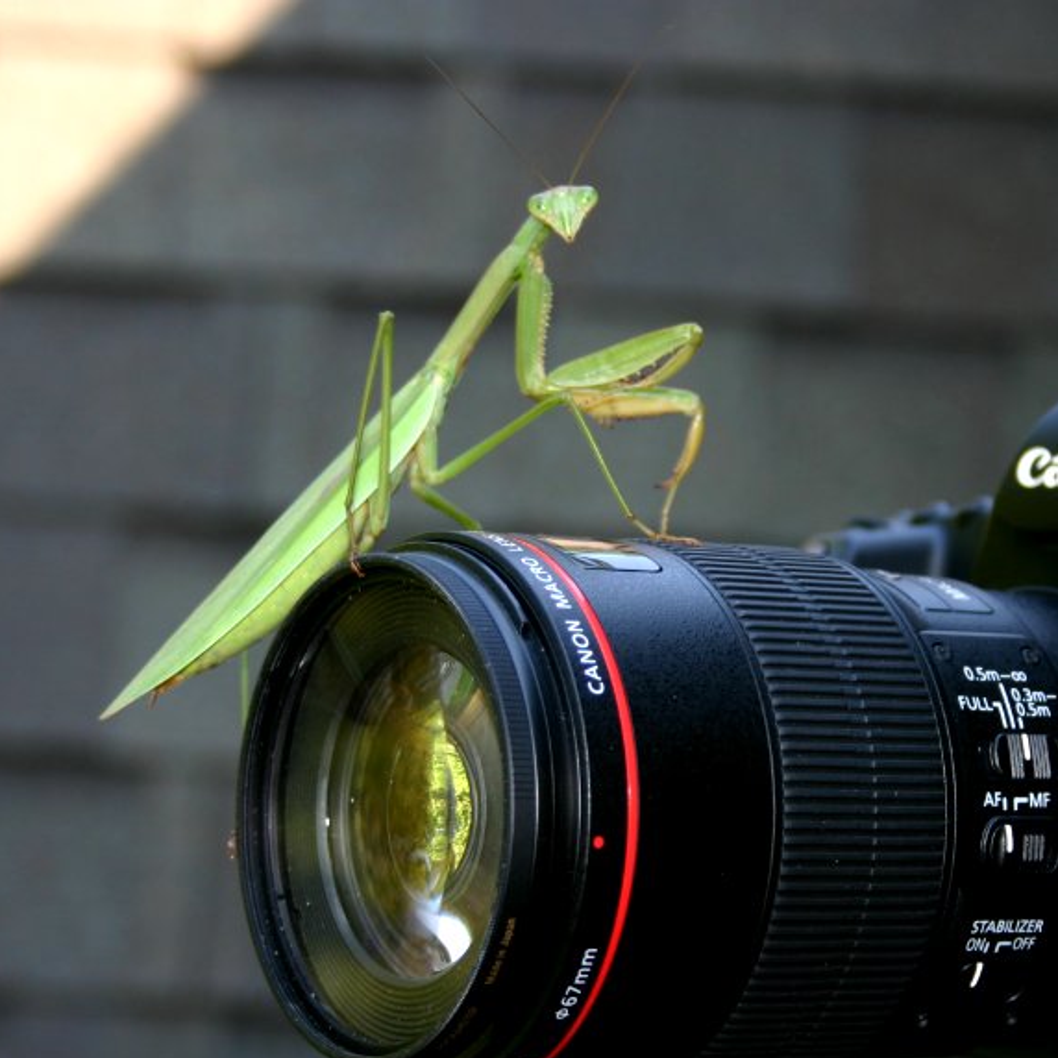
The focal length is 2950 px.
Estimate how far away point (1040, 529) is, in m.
0.467
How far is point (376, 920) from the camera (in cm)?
40.8
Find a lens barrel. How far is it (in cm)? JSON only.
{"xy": [705, 814], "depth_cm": 38.2}
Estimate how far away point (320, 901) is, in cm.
41.0
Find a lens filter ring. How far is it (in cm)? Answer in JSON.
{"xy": [385, 809], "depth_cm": 41.3}
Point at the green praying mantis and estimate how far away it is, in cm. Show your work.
Position in the image: (417, 446)
Opposite edges: (106, 713), (694, 324)
Size in the image = √((694 − 106)² + (713 − 324)²) = 705 px
Actual size ≈ 11.2 cm
Depth = focal length × actual size / size in the image = 2950 × 11.2 / 705 = 46.9 cm
